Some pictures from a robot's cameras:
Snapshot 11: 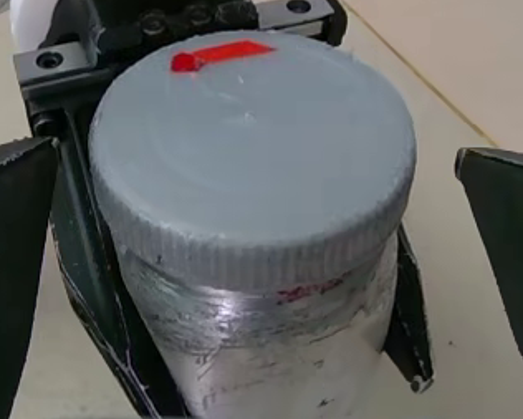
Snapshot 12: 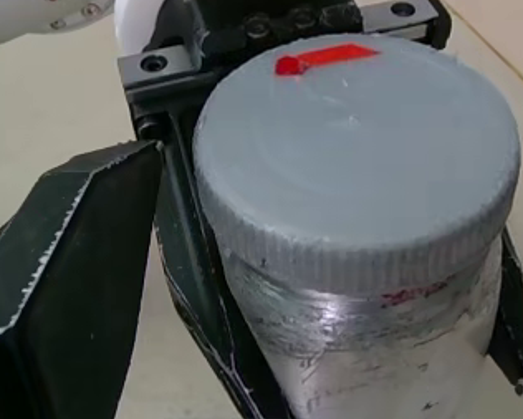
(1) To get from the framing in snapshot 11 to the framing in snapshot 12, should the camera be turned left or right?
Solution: Left.
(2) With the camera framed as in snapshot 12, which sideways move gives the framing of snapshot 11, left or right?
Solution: Right.
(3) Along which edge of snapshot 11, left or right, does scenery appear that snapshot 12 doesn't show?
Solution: Right.
